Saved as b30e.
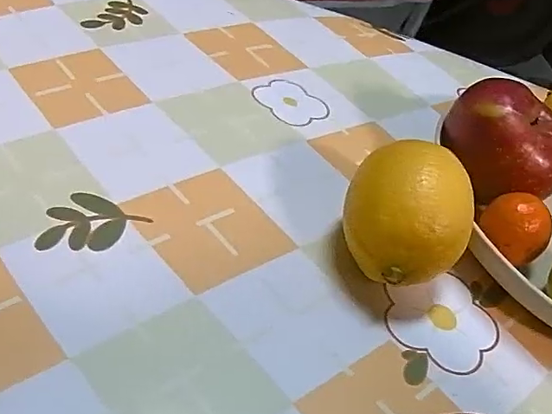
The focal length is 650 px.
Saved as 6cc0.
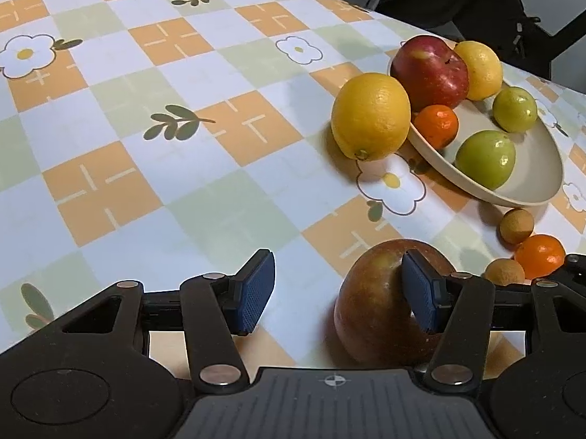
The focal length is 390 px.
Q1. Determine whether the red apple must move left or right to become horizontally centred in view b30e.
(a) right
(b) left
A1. (b) left

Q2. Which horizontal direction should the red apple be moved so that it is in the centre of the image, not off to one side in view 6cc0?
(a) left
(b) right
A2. (a) left

